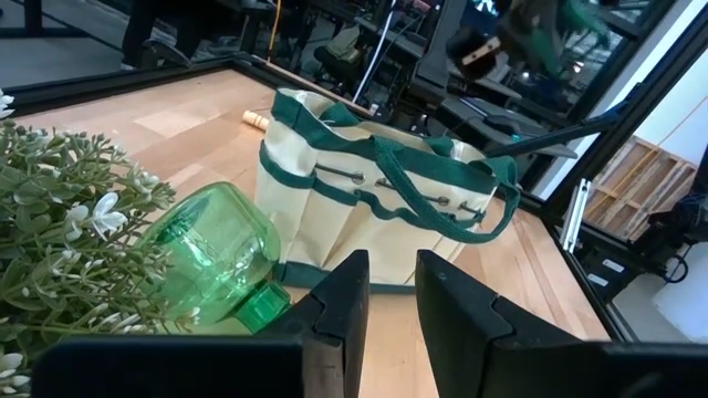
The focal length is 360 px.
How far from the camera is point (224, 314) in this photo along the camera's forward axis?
0.726 ft

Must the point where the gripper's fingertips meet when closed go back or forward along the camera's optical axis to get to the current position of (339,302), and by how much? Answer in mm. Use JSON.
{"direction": "back", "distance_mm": 39}

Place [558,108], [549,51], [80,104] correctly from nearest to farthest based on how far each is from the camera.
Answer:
[549,51] → [80,104] → [558,108]

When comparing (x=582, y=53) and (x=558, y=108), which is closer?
(x=582, y=53)

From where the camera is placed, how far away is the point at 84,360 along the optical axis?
1.39 inches

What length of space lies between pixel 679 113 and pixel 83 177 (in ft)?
14.016

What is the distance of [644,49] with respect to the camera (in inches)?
125.10

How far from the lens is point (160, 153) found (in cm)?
39.7

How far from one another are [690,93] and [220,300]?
4.199m

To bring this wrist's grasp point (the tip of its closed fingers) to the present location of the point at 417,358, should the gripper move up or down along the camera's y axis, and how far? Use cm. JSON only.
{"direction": "down", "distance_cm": 11.8}

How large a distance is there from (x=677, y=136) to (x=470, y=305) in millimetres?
4298

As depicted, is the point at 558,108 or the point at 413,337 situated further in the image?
the point at 558,108

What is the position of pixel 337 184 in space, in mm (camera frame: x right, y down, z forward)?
(-13, -13, 250)

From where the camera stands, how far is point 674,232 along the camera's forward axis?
72.7 centimetres

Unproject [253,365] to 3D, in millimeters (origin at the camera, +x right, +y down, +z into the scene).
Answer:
(-10, 16, 35)

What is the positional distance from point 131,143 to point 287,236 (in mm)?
244

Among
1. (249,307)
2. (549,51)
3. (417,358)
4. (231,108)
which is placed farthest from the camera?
(231,108)

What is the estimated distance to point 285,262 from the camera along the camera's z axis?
0.286 meters

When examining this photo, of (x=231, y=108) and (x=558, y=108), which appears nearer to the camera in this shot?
(x=231, y=108)

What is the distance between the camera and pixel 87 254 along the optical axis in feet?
0.431

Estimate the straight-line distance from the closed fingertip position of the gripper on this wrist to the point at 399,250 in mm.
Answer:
196

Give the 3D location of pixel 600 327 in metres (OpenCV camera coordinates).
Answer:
(0.333, 0.172, 0.486)

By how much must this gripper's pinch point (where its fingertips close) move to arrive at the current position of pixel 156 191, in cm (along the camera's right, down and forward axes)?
(-11.2, -2.5, 7.2)

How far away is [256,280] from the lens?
9.02 inches

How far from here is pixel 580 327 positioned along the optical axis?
463mm

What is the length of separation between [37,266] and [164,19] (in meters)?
3.052
